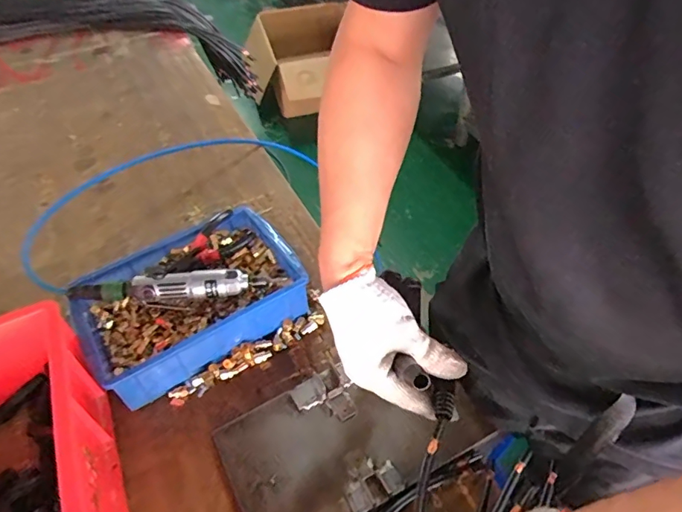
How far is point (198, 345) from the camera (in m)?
0.645
